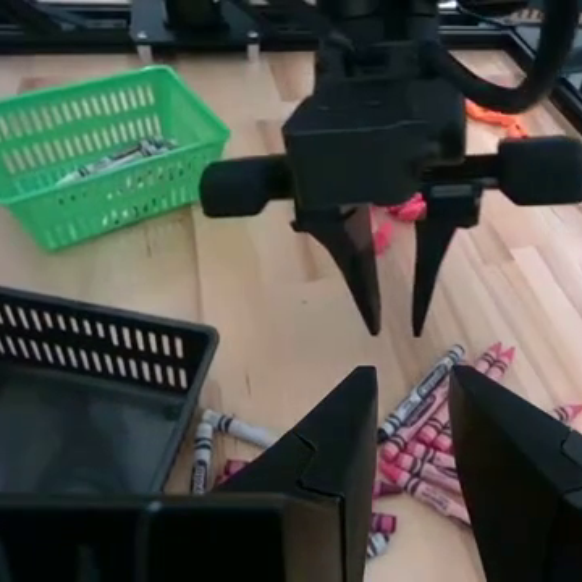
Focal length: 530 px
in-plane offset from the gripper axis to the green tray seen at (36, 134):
left 10.2 in and up 1.3 in
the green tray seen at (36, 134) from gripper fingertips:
15.8 in
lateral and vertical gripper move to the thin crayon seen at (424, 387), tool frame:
right 0.8 in and down 4.1 in
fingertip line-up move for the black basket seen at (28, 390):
left 7.8 in and down 3.6 in
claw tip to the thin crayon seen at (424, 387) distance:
8.1 in
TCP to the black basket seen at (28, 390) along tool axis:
5.9 in
